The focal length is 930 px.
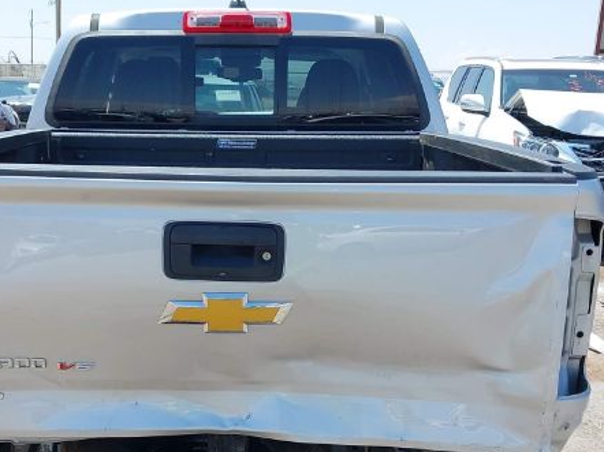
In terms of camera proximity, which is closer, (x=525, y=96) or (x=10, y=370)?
(x=10, y=370)

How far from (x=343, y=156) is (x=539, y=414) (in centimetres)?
211

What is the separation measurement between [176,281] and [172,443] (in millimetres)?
871

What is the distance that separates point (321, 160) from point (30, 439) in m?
2.37

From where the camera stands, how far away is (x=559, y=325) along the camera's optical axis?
274 centimetres

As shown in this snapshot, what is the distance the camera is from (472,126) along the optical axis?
12605 millimetres

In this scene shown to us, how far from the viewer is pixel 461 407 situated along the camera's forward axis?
276 centimetres

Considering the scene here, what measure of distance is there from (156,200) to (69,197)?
0.25 meters

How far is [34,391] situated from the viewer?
8.73 ft

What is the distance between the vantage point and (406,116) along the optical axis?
188 inches

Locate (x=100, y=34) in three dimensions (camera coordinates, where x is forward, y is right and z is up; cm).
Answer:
(472, -103, 97)

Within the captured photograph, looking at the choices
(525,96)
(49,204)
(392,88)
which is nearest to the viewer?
(49,204)

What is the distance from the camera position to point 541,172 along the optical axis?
2.90 m

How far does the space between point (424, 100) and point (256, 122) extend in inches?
33.5

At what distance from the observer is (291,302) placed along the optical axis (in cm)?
264

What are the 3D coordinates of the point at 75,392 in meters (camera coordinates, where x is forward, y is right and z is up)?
(2.68, -0.67, -0.49)

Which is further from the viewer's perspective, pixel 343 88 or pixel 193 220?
pixel 343 88

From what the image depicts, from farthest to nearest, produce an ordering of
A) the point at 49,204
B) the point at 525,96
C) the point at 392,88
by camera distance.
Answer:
the point at 525,96, the point at 392,88, the point at 49,204

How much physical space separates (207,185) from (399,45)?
2.46 meters

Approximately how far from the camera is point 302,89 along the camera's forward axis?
485 centimetres

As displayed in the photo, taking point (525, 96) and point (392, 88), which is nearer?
point (392, 88)

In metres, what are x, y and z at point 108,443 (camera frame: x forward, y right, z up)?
(3.08, -0.66, -0.74)

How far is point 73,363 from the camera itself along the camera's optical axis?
8.67 feet
